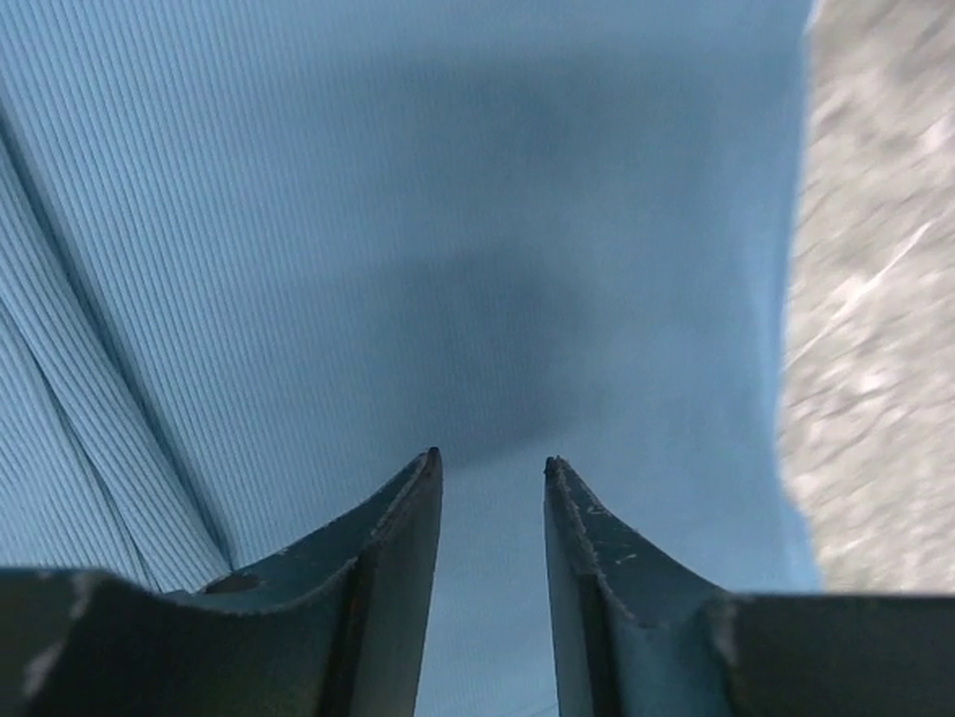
Tell me whether the blue cloth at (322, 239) is left or right of the end effector.
A: right
B: left
B
Advance the TCP 0.72 inches along its approach direction: would it remain short of the blue cloth?
A: Yes
B: No
A
